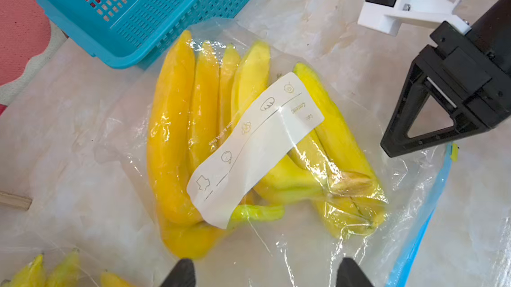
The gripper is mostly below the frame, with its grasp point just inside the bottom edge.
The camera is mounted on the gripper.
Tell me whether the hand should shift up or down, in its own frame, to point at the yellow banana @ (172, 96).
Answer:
Move the gripper down.
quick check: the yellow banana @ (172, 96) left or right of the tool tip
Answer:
Confirmed: left.
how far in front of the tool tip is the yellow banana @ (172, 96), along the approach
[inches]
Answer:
Approximately 7.7 in.
